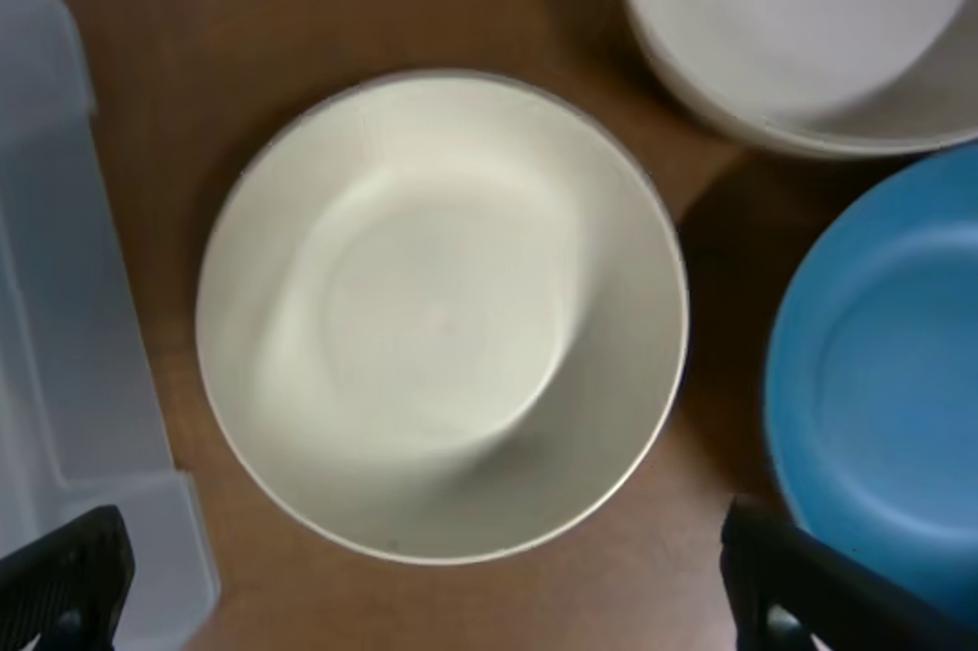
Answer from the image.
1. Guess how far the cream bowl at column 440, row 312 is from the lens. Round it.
29 centimetres
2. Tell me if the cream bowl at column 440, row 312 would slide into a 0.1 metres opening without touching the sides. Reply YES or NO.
NO
